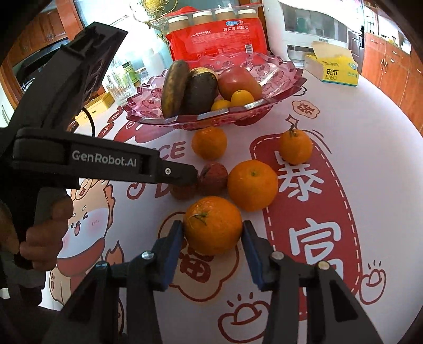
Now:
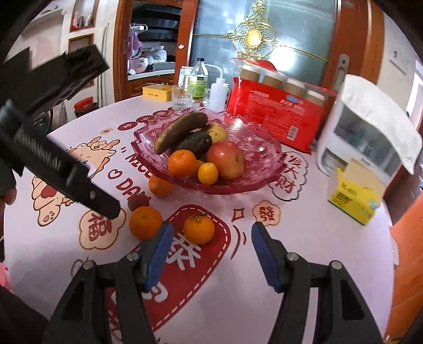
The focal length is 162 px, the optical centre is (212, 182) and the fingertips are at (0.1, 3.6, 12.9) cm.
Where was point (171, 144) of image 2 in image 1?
[182, 99]
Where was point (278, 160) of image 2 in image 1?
[279, 63]
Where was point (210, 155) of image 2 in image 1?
[226, 88]
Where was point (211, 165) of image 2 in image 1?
[241, 91]
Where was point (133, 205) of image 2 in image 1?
[217, 180]
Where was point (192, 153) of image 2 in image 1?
[209, 95]
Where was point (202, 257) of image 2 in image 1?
[318, 169]
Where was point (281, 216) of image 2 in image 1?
[315, 105]
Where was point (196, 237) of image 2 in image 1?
[306, 151]
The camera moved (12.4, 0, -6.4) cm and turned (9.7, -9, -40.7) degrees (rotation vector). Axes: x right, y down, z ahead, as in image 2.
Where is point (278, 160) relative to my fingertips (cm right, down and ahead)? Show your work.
Same point in image 1: (279, 63)
Lens distortion: too large to triangulate
Depth ≈ 26.5 cm
Right of the camera ≈ 11.6 cm
Down from the camera ≈ -3.9 cm
Offset = (right, down, depth) − fingertips = (11.6, -3.9, 26.5) − (0.1, 3.6, 12.9) = (11.5, -7.5, 13.6) cm
Between the fingers? no
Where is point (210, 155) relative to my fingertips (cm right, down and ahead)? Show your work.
Same point in image 1: (226, 88)
Lens distortion: too large to triangulate
Depth ≈ 26.6 cm
Right of the camera = (x − centre x) × depth / focal length = (210 − 212) × 26.6 / 162 = -0.3 cm
Down from the camera = (y − centre y) × depth / focal length = (155 − 182) × 26.6 / 162 = -4.4 cm
Offset = (right, down, depth) − fingertips = (-0.3, -4.4, 26.6) − (0.1, 3.6, 12.9) = (-0.4, -8.0, 13.7) cm
Between the fingers? no
